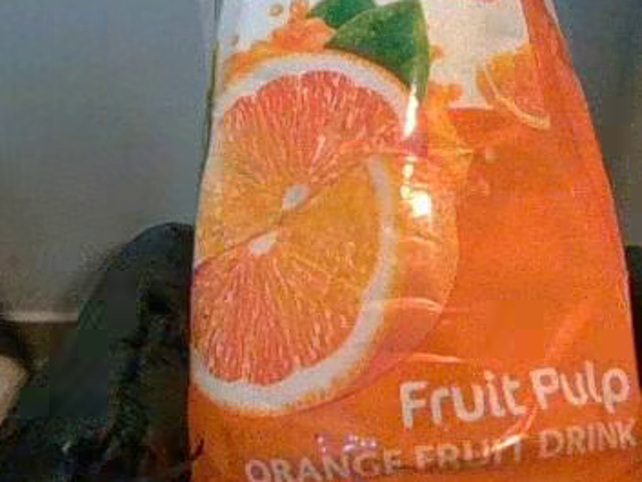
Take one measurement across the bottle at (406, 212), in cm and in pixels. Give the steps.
Real size ~ 4.2 cm
Edges: (197, 214), (615, 211)
Apparent size = sqrt((615 - 197)**2 + (214 - 211)**2) = 418 px
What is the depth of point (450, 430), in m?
0.061
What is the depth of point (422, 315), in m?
0.063
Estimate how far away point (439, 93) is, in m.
0.072
